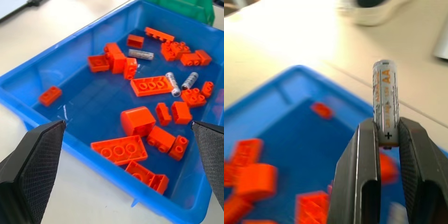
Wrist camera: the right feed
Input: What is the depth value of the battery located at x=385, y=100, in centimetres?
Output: 10 centimetres, roughly.
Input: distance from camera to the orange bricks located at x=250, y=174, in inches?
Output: Approximately 8 inches.
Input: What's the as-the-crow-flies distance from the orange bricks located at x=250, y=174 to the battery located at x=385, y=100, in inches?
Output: Somewhere around 7 inches.
